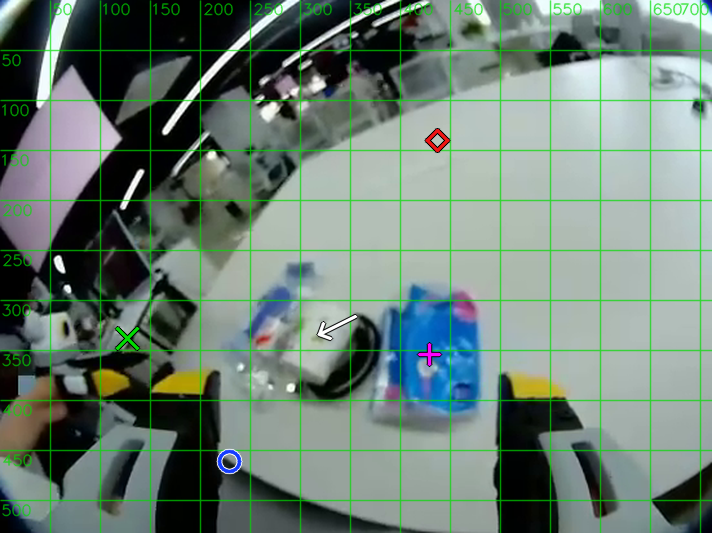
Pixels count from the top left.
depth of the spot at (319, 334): 27.4 cm
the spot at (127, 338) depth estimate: 49.9 cm
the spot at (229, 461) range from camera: 27.6 cm
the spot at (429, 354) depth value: 24.1 cm
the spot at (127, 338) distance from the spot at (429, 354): 70.9 cm
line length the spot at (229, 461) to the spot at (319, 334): 24.2 cm
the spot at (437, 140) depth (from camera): 62.3 cm
